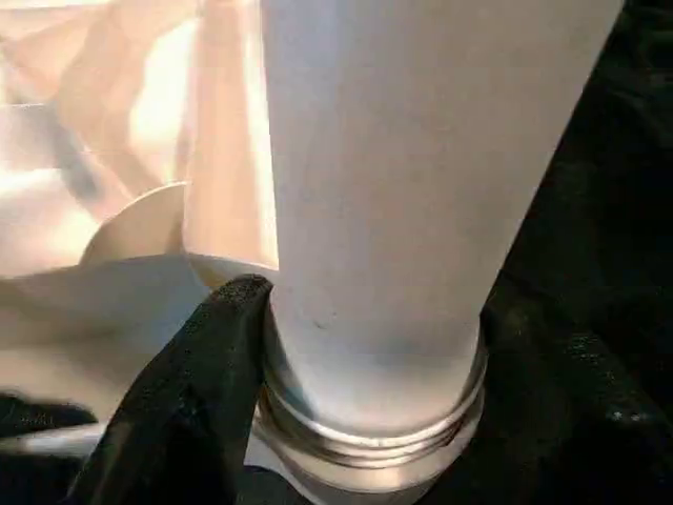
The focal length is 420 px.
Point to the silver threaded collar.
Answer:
[370,477]

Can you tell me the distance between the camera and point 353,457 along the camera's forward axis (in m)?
0.089

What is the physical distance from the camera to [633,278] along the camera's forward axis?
23.1 centimetres
